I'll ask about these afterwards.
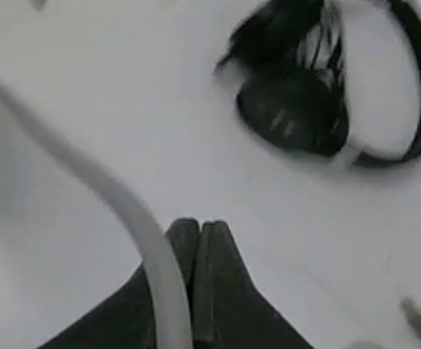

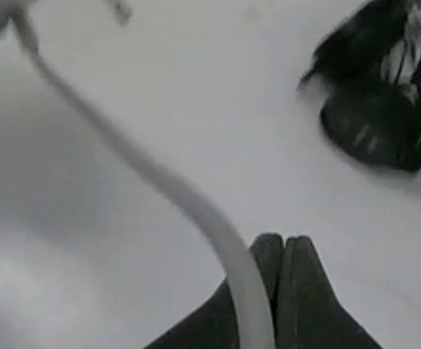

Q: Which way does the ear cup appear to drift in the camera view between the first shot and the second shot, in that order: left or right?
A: right
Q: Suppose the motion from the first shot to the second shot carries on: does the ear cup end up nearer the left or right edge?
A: right
